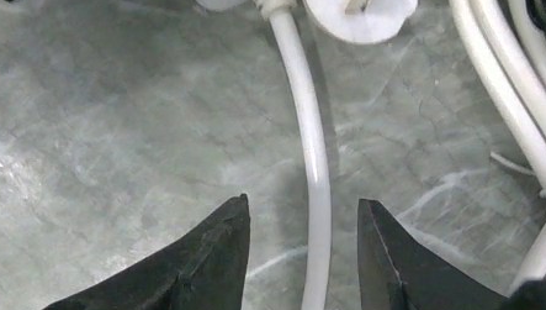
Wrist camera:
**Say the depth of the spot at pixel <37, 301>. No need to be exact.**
18 cm

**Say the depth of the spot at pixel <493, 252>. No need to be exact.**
17 cm

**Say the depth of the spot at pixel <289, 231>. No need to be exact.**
17 cm

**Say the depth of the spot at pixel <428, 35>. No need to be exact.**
17 cm

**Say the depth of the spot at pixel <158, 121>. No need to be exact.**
18 cm

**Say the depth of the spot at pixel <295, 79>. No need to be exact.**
17 cm

